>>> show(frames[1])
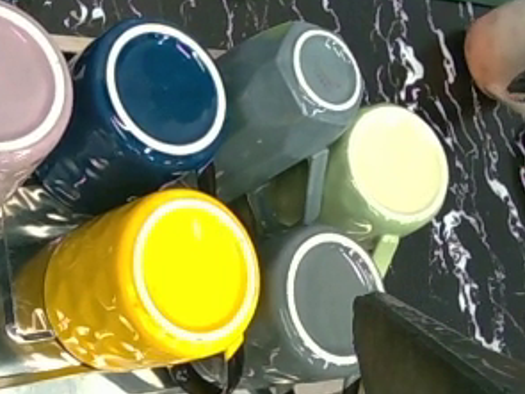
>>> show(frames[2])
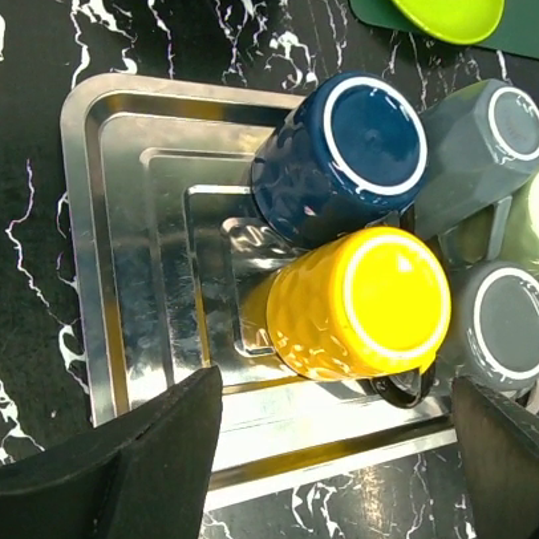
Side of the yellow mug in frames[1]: left.
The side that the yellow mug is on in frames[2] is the right.
